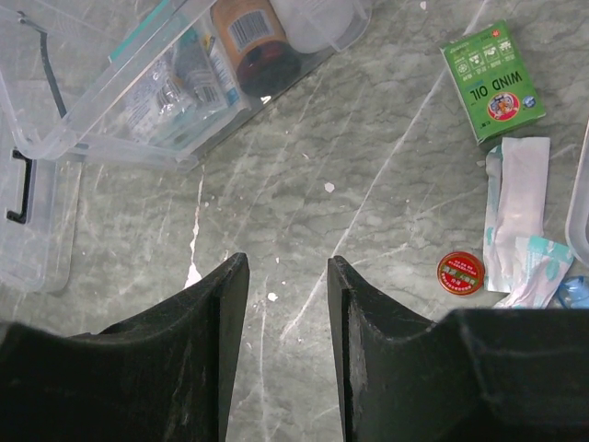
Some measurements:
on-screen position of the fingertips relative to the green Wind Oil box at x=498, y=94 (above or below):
below
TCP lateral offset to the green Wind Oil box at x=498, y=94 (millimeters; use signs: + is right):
108
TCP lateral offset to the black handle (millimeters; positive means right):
-316
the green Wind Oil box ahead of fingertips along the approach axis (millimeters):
91
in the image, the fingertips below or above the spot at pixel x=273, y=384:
above
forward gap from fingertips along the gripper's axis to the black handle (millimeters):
171
